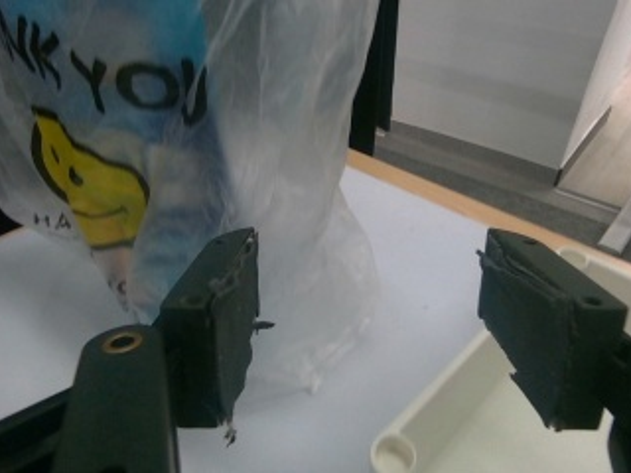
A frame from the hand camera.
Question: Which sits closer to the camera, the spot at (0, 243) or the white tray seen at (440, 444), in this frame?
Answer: The white tray seen at (440, 444)

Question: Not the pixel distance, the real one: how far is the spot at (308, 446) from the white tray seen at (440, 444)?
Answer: 7.8 centimetres

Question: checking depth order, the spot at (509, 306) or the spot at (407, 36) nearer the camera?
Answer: The spot at (509, 306)

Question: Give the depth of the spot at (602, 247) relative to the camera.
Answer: 131.5 centimetres

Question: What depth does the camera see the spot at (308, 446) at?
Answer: 26.0 centimetres

